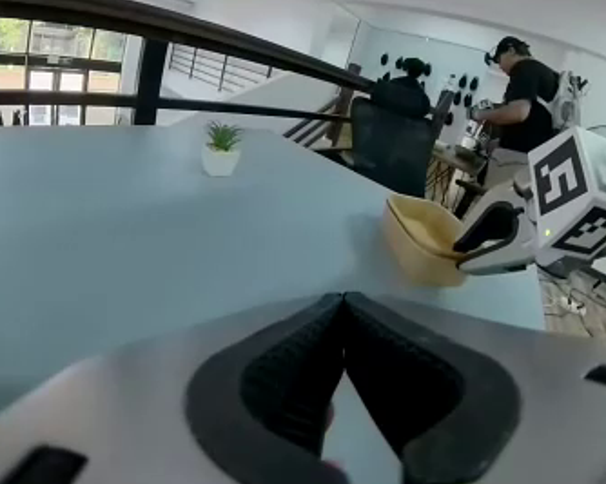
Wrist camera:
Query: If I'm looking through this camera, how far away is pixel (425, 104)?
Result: about 127 cm
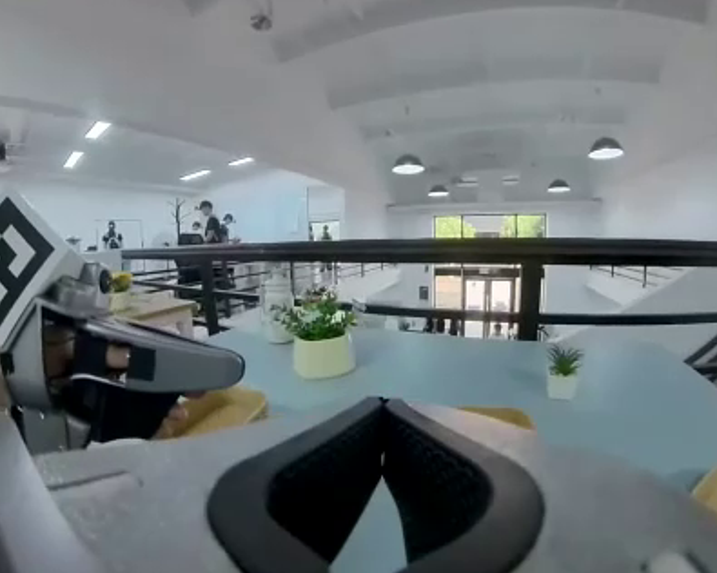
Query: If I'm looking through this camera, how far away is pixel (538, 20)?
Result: about 191 cm
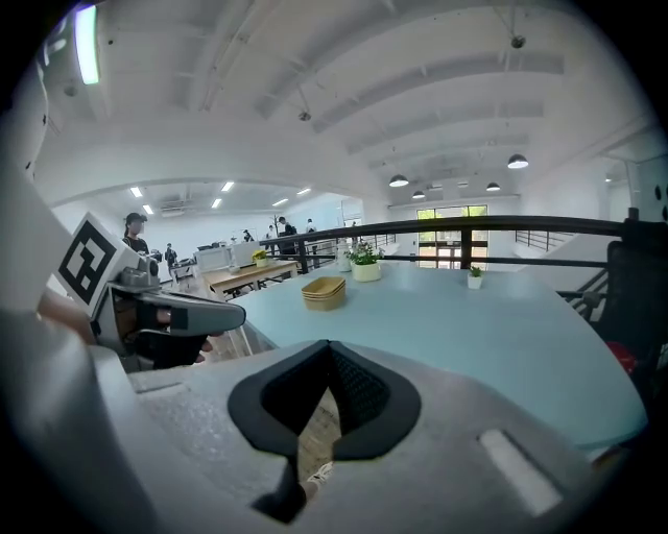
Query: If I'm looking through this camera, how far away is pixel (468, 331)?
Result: about 26 cm
